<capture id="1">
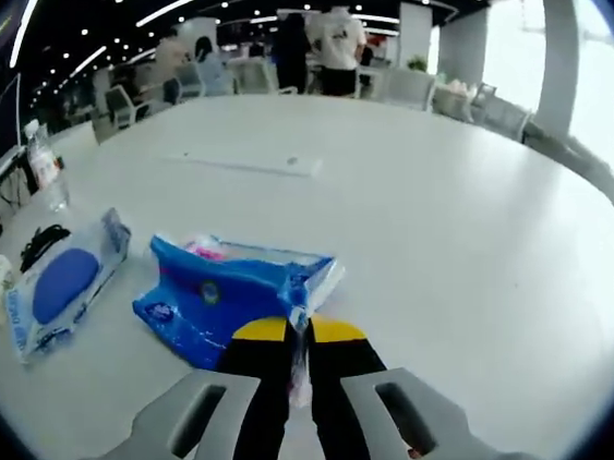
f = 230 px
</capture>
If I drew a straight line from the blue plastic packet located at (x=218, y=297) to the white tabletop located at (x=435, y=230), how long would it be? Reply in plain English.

Just about 20.7 cm.

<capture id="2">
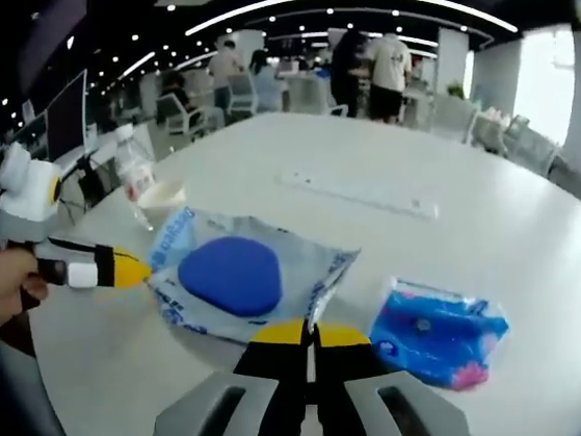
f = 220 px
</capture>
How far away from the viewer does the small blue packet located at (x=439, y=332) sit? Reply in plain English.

About 14.0 cm from the camera.

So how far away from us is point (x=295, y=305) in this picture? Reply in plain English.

The camera is 15.6 cm from point (x=295, y=305).

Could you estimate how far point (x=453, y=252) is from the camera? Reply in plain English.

Maybe 23.4 cm.

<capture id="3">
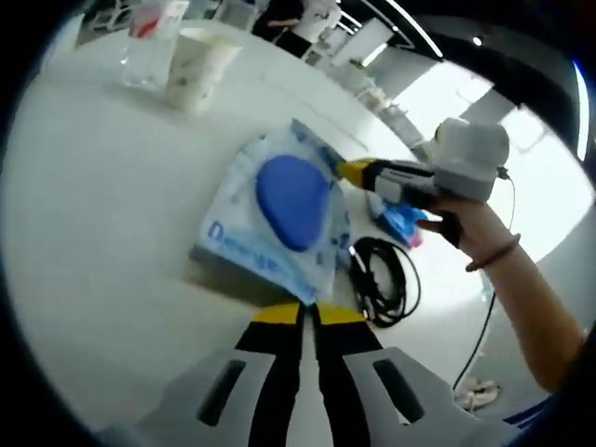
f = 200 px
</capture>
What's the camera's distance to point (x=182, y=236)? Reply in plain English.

Its depth is about 10.7 cm.

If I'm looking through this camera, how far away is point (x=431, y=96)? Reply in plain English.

Approximately 264.4 cm.

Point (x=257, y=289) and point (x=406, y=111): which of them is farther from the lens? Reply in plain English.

Looks like point (x=406, y=111).

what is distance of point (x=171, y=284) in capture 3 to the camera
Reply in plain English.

Roughly 8.9 cm from the viewpoint.

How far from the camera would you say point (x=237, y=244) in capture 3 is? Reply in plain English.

About 11.5 cm from the camera.

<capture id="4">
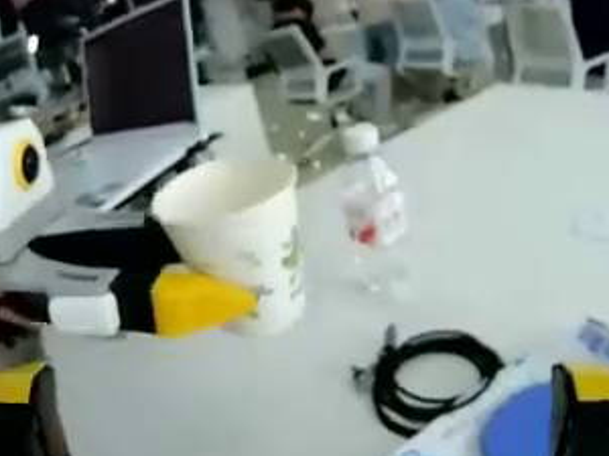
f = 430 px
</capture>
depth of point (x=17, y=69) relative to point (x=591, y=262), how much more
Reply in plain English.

307.1 cm, approximately.

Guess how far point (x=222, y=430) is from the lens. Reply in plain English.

33.4 cm or so.

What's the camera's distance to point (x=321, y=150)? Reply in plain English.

It's about 302.1 cm away.

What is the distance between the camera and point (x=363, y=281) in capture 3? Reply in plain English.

Close to 17.1 cm.

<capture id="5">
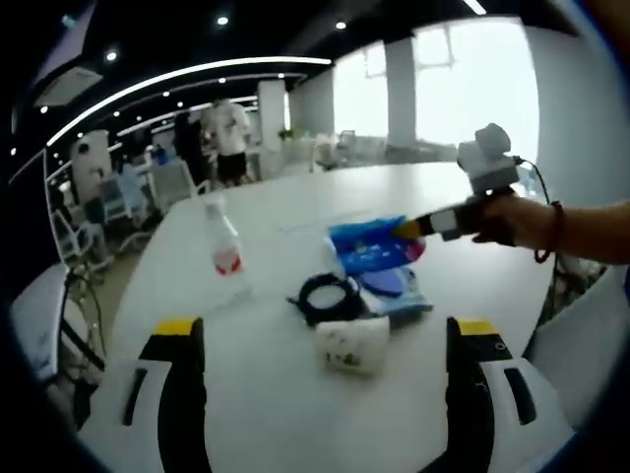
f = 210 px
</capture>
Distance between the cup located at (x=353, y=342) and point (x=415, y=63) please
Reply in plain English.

Somewhere around 326.8 cm.

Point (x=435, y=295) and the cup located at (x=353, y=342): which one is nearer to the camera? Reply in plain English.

The cup located at (x=353, y=342) is in front.

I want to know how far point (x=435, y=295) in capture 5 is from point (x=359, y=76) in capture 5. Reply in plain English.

Just about 417.8 cm.

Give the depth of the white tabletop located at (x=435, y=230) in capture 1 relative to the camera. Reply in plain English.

21.2 cm, roughly.

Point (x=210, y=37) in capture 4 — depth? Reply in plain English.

Roughly 446.7 cm from the viewpoint.

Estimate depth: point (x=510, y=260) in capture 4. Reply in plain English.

Approximately 43.1 cm.

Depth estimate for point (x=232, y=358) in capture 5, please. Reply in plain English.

The camera is 22.6 cm from point (x=232, y=358) in capture 5.

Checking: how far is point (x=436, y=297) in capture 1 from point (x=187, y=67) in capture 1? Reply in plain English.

It comes to 295.6 cm.

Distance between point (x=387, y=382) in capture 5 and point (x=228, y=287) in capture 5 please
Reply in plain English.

My estimate is 31.3 cm.

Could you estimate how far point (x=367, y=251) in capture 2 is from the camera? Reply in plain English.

25.5 cm or so.

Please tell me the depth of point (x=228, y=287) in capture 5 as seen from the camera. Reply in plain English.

The depth is 35.8 cm.

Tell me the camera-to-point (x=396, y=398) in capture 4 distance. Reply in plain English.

Around 31.8 cm.

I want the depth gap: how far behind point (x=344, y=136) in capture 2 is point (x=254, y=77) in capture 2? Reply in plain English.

Looks like 162.4 cm.

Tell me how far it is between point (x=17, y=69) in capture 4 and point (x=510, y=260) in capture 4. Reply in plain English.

My estimate is 464.8 cm.

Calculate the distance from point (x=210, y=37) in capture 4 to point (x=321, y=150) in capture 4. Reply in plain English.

Roughly 247.3 cm in a straight line.

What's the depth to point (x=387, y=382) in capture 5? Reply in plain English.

Point (x=387, y=382) in capture 5 sits about 19.3 cm away.

